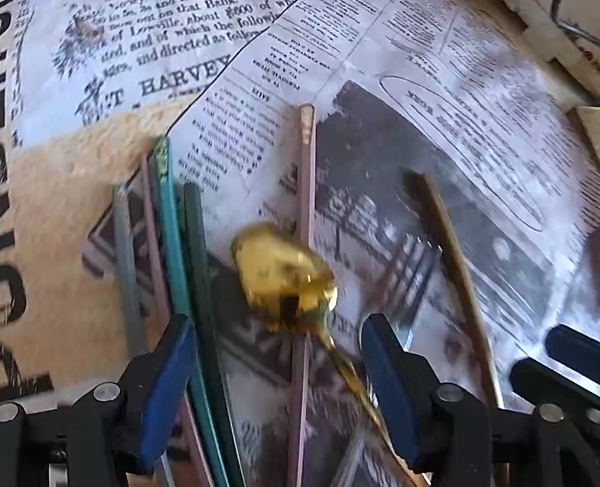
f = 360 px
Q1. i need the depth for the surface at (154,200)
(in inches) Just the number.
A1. 5.5

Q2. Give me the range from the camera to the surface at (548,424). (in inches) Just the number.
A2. 2.4

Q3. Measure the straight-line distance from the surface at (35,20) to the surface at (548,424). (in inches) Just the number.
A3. 11.6

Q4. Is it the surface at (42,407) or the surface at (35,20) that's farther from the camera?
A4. surface at (35,20)

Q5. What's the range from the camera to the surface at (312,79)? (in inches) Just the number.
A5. 6.7

